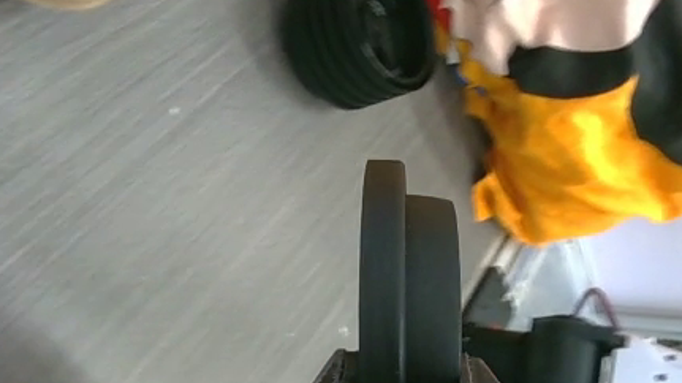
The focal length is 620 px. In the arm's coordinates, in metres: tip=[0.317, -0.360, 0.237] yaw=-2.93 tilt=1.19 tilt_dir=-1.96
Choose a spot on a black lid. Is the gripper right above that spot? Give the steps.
Black lid: pixel (405, 265)
Where the gripper would land: (4, 322)
Gap right in the image ≈ -0.018 m (measured parallel to the ground, though from here the point appears right of the landing spot)
Gap up in the image ≈ 0.022 m
Image right, in the arm's axes = (cos(yaw), sin(yaw)) = (cos(-2.93), sin(-2.93)) = (-0.978, -0.210)
Image up, in the arm's axes = (-sin(yaw), cos(yaw)) = (0.210, -0.978)
Move = gap right * image right + gap up * image up = -0.018 * (-0.978, -0.210) + 0.022 * (0.210, -0.978) = (0.022, -0.018) m
Goal = tip + move = (0.317, -0.360) + (0.022, -0.018) = (0.339, -0.378) m
Length of the move = sqrt(0.022^2 + (-0.018)^2) = 0.028 m
Lined up (within 0.02 m)? 0.028 >= 0.02, so no
